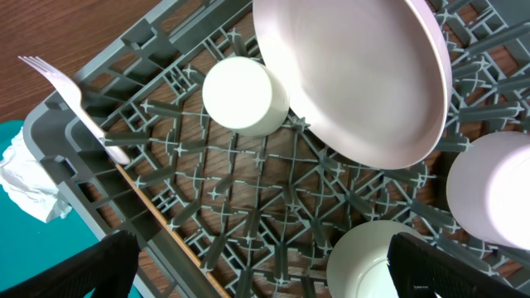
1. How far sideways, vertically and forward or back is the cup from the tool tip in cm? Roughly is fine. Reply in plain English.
Estimate: 2 cm left, 2 cm up and 14 cm forward.
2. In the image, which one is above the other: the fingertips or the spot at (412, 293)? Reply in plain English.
In the image, the fingertips are above the spot at (412, 293).
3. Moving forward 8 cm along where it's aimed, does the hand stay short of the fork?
yes
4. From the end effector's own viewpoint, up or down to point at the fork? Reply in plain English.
Move the hand up.
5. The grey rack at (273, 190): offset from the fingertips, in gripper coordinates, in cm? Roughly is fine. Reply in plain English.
The TCP reaches the grey rack at (273, 190) after a tool-frame translation of 1 cm right, 12 cm down and 22 cm forward.
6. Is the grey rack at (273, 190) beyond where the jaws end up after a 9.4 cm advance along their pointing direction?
yes
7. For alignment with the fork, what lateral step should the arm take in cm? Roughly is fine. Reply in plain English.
Should be 18 cm left.
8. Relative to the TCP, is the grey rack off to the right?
yes
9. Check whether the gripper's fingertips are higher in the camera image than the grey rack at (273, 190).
No.
